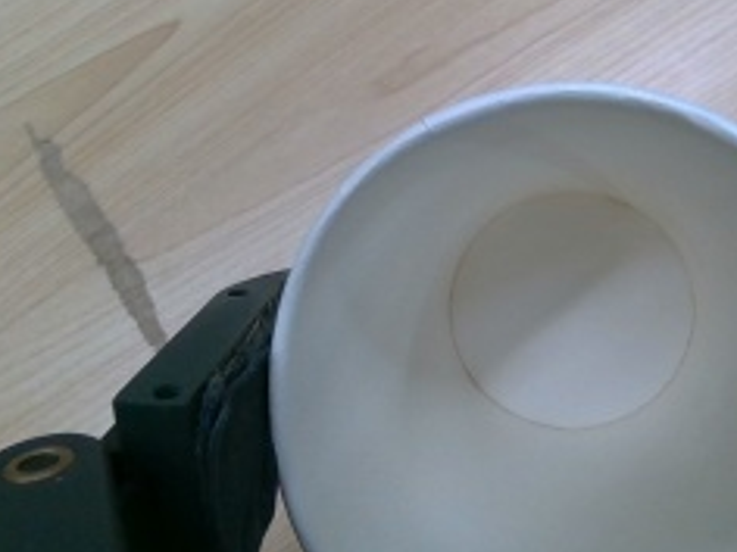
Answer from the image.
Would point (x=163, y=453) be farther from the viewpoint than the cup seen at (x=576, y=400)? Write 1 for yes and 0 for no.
0

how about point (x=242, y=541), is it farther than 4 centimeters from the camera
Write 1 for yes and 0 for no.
1

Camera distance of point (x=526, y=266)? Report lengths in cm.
About 11.0 centimeters.

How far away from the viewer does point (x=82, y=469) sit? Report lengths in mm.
About 68 millimeters.

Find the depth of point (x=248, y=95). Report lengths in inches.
About 8.1 inches.

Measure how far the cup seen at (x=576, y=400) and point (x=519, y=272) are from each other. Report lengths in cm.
About 2.5 centimeters.

